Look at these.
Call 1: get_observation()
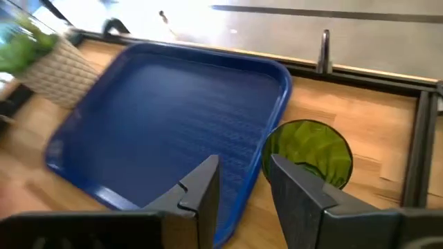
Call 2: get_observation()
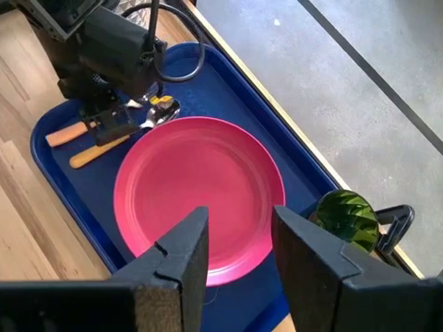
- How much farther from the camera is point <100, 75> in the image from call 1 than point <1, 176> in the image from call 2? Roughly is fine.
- 0.12 metres.
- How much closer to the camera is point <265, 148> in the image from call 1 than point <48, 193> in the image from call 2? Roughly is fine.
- 0.17 metres.
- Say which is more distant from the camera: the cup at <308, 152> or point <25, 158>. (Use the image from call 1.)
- Point <25, 158>.
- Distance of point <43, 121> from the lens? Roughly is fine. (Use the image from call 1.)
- Approx. 0.55 metres.
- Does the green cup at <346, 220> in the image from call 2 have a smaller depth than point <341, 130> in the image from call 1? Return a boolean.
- False
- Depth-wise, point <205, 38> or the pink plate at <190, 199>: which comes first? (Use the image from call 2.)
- The pink plate at <190, 199>.
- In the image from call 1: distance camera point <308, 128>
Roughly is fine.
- Approx. 0.24 metres.
